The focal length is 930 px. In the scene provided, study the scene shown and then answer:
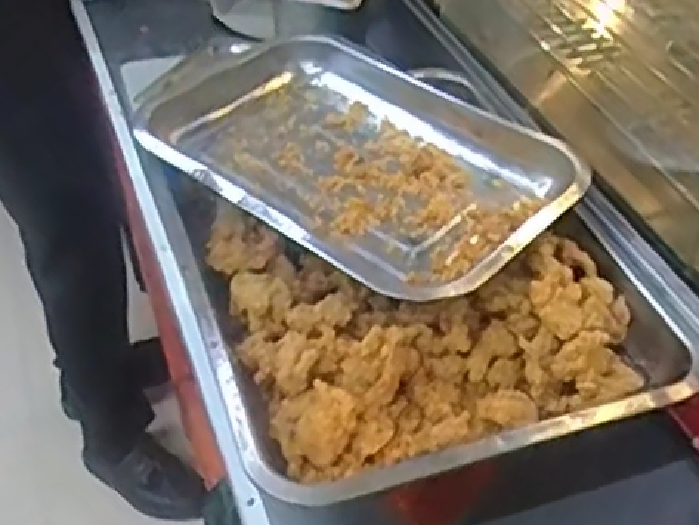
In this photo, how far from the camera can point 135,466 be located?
1642 millimetres

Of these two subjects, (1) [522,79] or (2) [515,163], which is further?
(1) [522,79]

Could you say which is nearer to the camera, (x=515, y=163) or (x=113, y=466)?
(x=515, y=163)

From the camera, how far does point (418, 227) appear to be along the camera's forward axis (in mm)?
643

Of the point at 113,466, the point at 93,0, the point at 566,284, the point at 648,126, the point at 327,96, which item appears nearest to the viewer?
the point at 566,284

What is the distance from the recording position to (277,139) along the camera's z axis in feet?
2.350

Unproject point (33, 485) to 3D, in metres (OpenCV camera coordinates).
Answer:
(-0.569, 0.402, 1.698)

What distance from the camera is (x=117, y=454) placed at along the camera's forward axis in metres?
1.686

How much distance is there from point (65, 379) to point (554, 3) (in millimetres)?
1237

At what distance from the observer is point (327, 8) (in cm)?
88.1

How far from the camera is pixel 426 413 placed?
0.567m

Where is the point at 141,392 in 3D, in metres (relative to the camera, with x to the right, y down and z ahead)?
(-0.383, 0.240, 1.728)

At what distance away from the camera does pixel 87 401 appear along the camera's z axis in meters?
1.739

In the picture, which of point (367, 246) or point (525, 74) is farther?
point (525, 74)

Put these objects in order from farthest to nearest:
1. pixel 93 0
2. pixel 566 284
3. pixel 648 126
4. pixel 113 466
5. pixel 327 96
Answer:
1. pixel 113 466
2. pixel 93 0
3. pixel 327 96
4. pixel 648 126
5. pixel 566 284

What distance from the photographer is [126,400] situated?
5.675 feet

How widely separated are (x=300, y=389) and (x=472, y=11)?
0.442 meters

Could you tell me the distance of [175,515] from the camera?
1.610 metres

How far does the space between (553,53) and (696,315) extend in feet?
1.039

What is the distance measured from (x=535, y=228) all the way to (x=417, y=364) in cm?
11.7

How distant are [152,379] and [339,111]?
1.114 m

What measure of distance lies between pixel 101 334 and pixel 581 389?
132.9 centimetres

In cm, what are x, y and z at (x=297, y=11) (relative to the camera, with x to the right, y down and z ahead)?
(-4.8, -23.5, 87.3)
